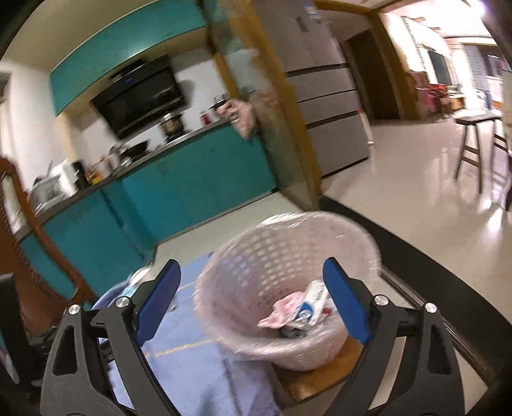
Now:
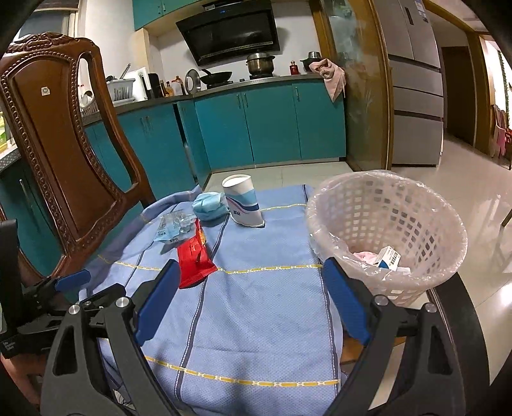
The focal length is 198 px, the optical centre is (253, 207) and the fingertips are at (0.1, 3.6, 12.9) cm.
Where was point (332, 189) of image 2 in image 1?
[223, 258]
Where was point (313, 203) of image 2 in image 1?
[199, 286]
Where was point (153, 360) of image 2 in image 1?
out of view
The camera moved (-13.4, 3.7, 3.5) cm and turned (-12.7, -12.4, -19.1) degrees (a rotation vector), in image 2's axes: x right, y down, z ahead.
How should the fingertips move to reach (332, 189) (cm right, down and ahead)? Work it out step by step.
Same point in image 1: (223, 258)
Lens distortion: too large to triangulate
Estimated depth ≈ 32.8 cm
Right of the camera ≈ 13.9 cm
Down from the camera ≈ -3.3 cm
From the fingertips = (right, down, depth) - fingertips = (13.9, -3.3, 32.8) - (0.1, 3.6, 12.9) = (13.8, -6.9, 19.9) cm
Would the fingertips close on that exact spot? no
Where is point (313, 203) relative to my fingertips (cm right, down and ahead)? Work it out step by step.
Same point in image 1: (199, 286)
Lens distortion: too large to triangulate
Estimated depth ≈ 29.3 cm
Right of the camera ≈ 9.2 cm
Down from the camera ≈ -0.7 cm
From the fingertips = (right, down, depth) - fingertips = (9.2, -0.7, 29.3) - (0.1, 3.6, 12.9) = (9.1, -4.3, 16.4) cm
Would the fingertips close on that exact spot? no
